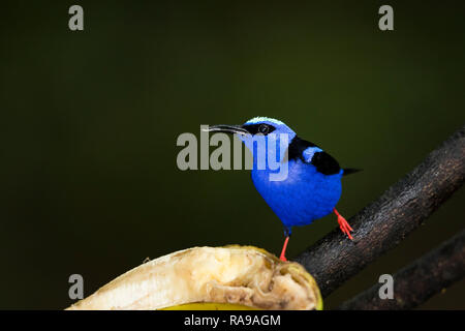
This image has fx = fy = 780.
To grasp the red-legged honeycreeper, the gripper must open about 39mm.
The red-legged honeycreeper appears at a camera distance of 407mm.
